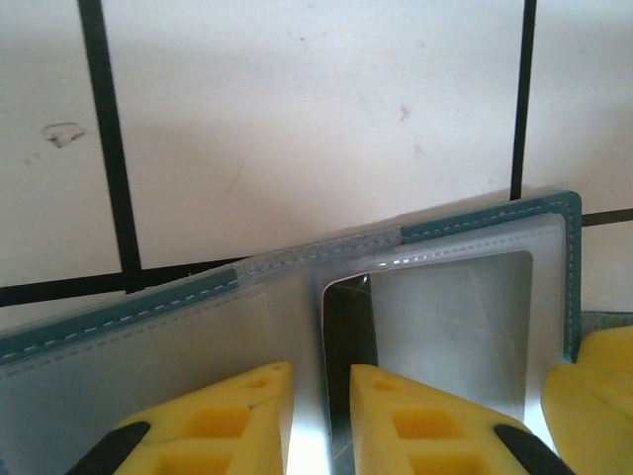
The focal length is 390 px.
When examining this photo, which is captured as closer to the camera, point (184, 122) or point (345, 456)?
point (184, 122)

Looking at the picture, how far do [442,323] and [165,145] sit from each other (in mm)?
80

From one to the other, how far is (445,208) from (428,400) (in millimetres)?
51

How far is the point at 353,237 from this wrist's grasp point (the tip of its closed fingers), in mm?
36

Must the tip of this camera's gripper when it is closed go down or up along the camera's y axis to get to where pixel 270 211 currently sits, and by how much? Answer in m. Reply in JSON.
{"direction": "up", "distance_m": 0.041}

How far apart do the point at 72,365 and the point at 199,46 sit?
2.64 inches

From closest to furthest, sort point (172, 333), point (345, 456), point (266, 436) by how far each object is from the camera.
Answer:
point (266, 436) → point (172, 333) → point (345, 456)

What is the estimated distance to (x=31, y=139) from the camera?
7.1 cm

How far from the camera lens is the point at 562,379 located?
97 millimetres

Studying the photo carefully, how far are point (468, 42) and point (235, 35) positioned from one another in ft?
0.184

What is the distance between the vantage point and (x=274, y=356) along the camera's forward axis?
9.0 cm

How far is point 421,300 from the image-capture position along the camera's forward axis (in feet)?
0.329

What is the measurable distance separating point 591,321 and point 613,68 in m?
0.076

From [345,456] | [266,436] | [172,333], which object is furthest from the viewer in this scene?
[345,456]

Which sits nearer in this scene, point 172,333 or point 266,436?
point 266,436

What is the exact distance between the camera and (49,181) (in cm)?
7.4

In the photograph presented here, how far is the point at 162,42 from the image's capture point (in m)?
0.075

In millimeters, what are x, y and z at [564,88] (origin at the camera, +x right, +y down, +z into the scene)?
(68, -41, 106)

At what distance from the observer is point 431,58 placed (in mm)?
92

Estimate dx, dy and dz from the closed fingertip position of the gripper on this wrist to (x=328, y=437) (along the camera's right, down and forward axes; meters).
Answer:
(0.002, 0.016, 0.006)

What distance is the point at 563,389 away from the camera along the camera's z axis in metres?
0.097

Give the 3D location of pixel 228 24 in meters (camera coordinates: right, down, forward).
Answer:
(-0.017, -0.043, 0.077)

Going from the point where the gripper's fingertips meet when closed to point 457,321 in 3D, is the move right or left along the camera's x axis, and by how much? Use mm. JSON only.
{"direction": "right", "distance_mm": 37}

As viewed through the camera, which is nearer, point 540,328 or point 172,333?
point 172,333

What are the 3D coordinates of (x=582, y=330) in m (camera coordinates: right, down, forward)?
(0.084, 0.028, 0.122)

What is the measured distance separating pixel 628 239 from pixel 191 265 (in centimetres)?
13.7

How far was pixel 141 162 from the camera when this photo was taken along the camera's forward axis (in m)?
0.078
